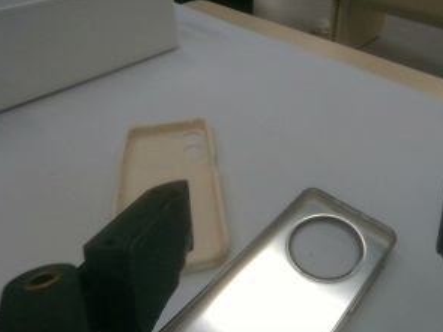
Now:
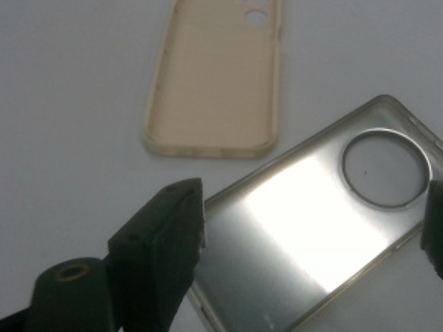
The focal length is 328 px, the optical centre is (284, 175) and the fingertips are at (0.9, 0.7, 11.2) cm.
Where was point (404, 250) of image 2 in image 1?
[358, 312]
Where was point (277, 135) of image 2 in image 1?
[229, 242]
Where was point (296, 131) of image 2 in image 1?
[244, 236]
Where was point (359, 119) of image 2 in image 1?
[295, 211]
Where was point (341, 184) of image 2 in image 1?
[293, 268]
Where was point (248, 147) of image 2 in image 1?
[206, 258]
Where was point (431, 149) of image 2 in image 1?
[359, 221]
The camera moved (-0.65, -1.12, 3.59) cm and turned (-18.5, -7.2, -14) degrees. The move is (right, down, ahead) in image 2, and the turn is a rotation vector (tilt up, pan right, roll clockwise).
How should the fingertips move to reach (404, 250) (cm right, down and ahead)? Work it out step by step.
In image 1: (358, 312)
Lens distortion: small
With the camera's turn undone = (358, 312) rotated by (18.5, 7.2, 14) degrees = (373, 220)
Shift in x = 373 - 404 = -31 px
Pixels from centre = 373 - 284 = 89 px
Depth = (focal length * move right - pixels from centre * move ahead) / shift = (328 * (-0.65) - 89 * 3.59) / (-31) = (-213.2 - 319.51) / (-31) = -532.71 / (-31) = 17.2 cm
Right of the camera = (x - centre x) * depth / focal length = (404 - 284) * 17.2 / 328 = 6.3 cm
Down from the camera = (y - centre y) * depth / focal length = (250 - 175) * 17.2 / 328 = 3.9 cm
Offset = (right, down, depth) - fingertips = (6.3, 3.9, 17.2) - (0.9, 0.7, 11.2) = (5.4, 3.2, 6.0) cm
Between the fingers? no
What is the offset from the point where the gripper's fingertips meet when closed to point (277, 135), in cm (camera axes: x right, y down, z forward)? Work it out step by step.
In image 1: (229, 242)
Lens distortion: small
With the camera's turn undone = (229, 242) rotated by (18.5, 7.2, 14) degrees = (270, 126)
Shift in y = 126 - 135 = -9 px, too small to triangulate
Depth by eye ~ 20.2 cm
Right of the camera = (x - centre x) * depth / focal length = (277 - 284) * 20.2 / 328 = -0.4 cm
Down from the camera = (y - centre y) * depth / focal length = (135 - 175) * 20.2 / 328 = -2.5 cm
Offset = (right, down, depth) - fingertips = (-0.4, -2.5, 20.2) - (0.9, 0.7, 11.2) = (-1.3, -3.2, 9.0) cm
Between the fingers? no
